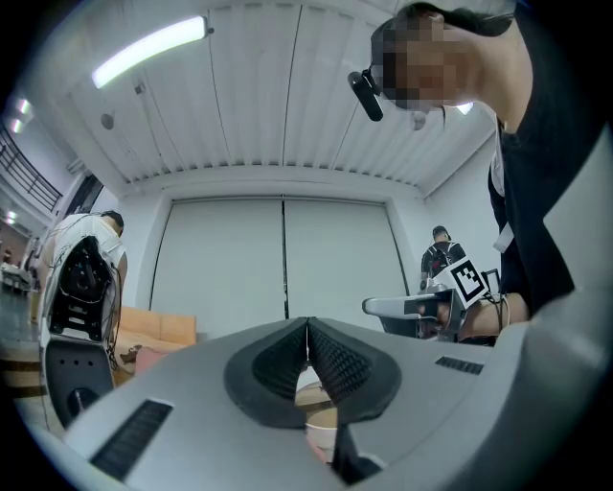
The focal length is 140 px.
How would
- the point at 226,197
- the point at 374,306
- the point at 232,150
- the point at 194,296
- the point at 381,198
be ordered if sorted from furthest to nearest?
the point at 381,198
the point at 226,197
the point at 232,150
the point at 194,296
the point at 374,306

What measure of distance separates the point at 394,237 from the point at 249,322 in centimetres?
238.3

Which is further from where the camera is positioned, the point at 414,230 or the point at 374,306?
the point at 414,230

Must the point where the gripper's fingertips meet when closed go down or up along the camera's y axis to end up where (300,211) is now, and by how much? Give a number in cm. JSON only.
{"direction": "up", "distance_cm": 56.7}

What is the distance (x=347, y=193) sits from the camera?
2125 millimetres

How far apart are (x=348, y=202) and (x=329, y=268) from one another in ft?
3.83

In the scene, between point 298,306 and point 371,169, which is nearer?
point 298,306

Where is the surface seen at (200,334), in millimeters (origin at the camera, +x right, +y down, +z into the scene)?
(-1150, 959, 1253)

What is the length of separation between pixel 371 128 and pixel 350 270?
1853mm

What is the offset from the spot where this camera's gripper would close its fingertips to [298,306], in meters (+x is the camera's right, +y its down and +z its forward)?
(-0.081, 0.606, 1.440)

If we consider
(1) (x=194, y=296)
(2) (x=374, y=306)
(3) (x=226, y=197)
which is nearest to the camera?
(2) (x=374, y=306)

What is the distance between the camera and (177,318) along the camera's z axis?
3.506 ft

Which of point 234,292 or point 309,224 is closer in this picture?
point 234,292

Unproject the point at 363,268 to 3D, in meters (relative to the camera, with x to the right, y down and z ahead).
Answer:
(0.780, 0.288, 1.842)

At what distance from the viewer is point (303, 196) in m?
2.12

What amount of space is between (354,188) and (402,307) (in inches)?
86.49

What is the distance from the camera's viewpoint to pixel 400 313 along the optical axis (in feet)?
0.57

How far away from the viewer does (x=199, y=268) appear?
151.7cm

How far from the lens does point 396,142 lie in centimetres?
157.1

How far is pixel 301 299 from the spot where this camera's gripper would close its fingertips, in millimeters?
1569

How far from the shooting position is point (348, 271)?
1.79 metres

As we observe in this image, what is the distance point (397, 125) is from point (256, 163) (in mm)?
1969

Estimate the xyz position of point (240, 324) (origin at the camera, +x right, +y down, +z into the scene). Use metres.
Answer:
(-0.688, 0.831, 1.378)

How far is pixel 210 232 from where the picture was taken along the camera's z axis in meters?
1.71

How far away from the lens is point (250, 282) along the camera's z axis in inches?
61.69

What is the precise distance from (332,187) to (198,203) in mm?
2013

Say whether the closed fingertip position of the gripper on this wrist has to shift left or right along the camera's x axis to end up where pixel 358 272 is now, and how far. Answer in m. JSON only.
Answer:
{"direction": "right", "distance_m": 0.692}
